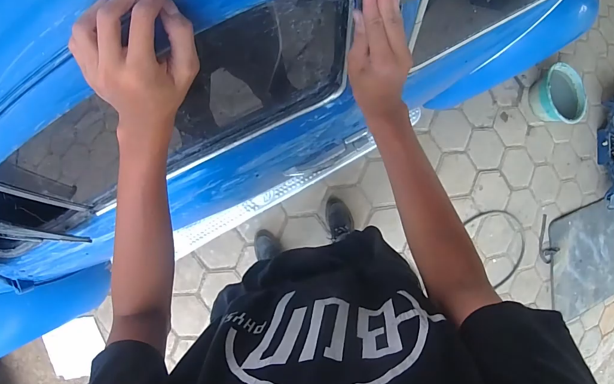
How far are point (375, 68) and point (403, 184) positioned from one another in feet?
0.47

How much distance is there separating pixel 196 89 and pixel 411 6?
0.904 ft

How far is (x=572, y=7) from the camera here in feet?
2.83

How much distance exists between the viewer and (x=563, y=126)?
157.6 centimetres

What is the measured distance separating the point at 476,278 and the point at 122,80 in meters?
0.40

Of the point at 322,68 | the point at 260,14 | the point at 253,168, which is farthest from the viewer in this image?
the point at 253,168

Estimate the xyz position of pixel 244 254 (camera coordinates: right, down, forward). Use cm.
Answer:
(-25.6, 25.7, 148.3)

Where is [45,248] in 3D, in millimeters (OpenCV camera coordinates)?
(-526, 129, 600)

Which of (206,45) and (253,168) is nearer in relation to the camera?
(206,45)

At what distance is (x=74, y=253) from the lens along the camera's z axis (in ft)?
2.18

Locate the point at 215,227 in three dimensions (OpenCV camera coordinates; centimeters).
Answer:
(-32.6, 13.1, 128.8)

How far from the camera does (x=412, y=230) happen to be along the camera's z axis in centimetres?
41.8

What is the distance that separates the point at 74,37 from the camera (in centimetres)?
20.3

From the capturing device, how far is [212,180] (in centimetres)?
64.8

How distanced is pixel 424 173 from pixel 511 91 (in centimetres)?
152.8

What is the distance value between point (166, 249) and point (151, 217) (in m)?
0.05

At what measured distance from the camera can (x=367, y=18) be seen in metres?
0.33

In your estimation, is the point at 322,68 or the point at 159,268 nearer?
the point at 159,268

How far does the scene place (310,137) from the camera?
663 mm

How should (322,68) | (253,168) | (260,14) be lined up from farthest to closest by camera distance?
(253,168) → (322,68) → (260,14)

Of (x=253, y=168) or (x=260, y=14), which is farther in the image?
(x=253, y=168)

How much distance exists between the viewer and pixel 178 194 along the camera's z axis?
0.63m

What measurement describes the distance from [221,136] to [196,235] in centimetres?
76.0
